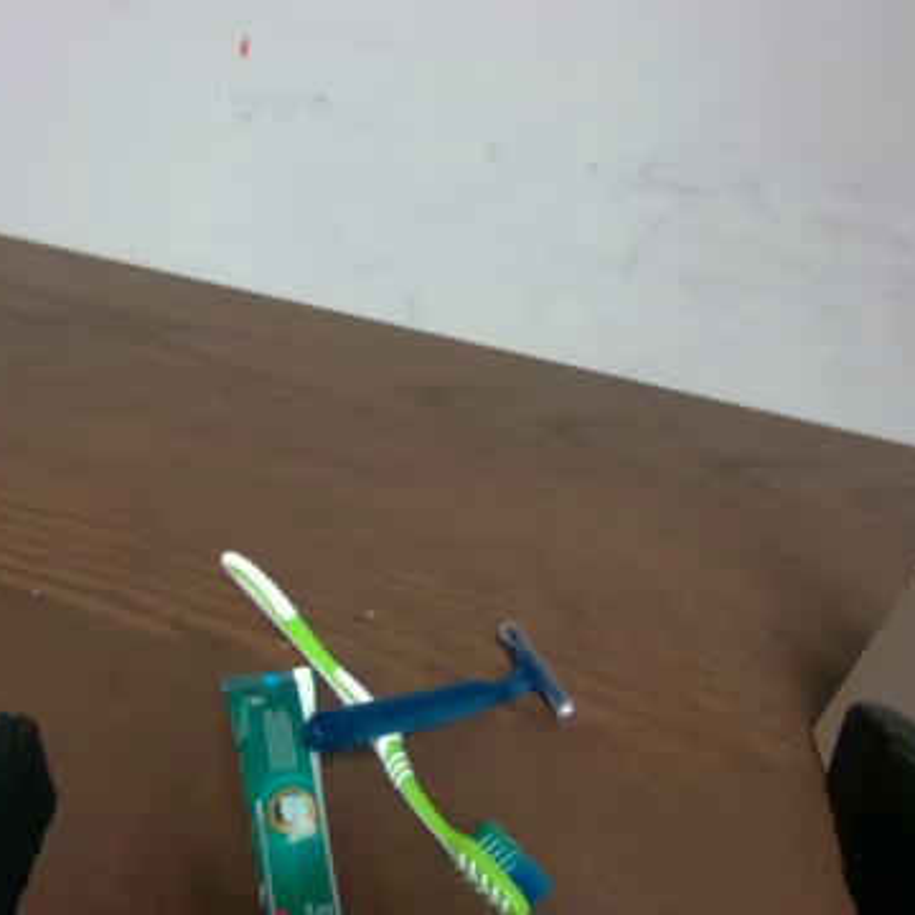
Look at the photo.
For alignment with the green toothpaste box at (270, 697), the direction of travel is left.
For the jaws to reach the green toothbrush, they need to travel two centimetres to the right, fifteen centimetres down and eleven centimetres forward.
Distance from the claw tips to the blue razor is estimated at twenty centimetres.
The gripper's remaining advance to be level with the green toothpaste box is sixteen centimetres.
